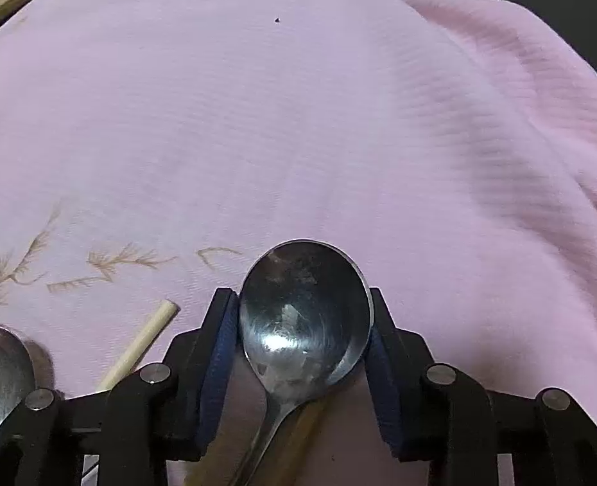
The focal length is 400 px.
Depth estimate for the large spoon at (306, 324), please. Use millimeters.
Somewhere near 102 millimeters.
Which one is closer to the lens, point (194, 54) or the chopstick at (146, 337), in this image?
The chopstick at (146, 337) is nearer.
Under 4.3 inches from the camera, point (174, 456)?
yep
